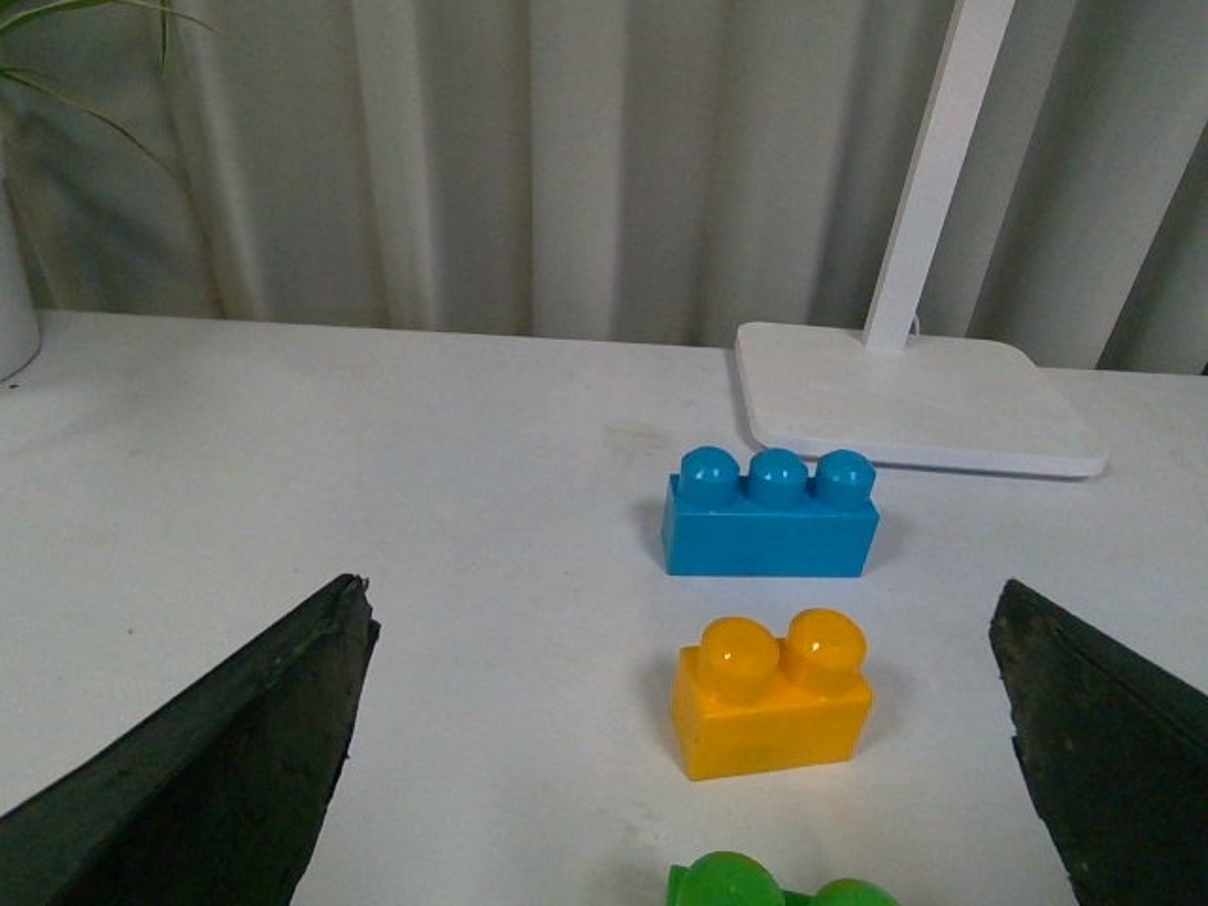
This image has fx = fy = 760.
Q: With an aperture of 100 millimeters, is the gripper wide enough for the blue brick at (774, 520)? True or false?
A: true
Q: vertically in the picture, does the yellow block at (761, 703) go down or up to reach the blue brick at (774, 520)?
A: up
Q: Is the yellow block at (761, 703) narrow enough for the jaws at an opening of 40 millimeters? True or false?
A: false
